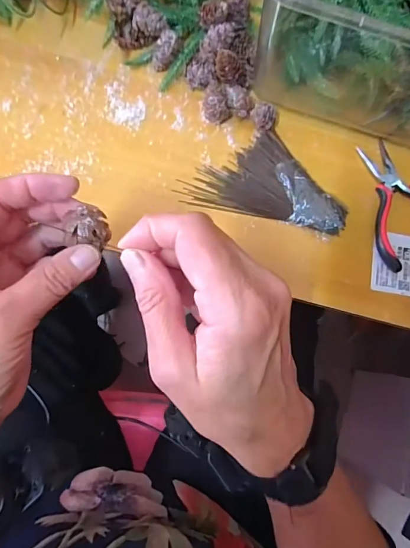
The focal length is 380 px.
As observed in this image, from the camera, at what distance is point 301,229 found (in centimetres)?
36.6

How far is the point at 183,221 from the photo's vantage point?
164 mm

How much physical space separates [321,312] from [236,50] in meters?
0.276

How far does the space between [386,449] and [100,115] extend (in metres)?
0.678

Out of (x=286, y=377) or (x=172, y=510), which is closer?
(x=286, y=377)

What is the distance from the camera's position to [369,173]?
0.380m

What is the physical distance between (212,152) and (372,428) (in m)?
0.605

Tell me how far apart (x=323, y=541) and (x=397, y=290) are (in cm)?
22.9

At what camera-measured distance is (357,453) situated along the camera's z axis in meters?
0.743

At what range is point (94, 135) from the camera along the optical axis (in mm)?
363

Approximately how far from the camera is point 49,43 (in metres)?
0.372

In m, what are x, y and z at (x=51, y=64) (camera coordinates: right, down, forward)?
(-0.147, -0.200, 0.369)

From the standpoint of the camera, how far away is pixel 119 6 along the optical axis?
0.339m

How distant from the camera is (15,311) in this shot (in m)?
0.179

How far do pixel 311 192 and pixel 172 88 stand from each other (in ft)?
0.555

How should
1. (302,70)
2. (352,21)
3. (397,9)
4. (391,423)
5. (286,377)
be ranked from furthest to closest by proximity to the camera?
(391,423) > (302,70) > (397,9) > (352,21) > (286,377)

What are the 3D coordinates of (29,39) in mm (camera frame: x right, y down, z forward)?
(-168, -225, 370)

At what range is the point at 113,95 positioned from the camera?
1.214ft

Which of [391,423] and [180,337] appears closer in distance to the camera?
[180,337]

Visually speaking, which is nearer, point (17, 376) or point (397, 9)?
point (17, 376)

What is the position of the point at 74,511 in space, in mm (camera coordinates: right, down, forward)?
(-108, 197, 320)

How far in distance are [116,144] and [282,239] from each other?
0.182 metres

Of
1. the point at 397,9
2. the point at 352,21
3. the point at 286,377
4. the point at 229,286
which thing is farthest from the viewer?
the point at 397,9
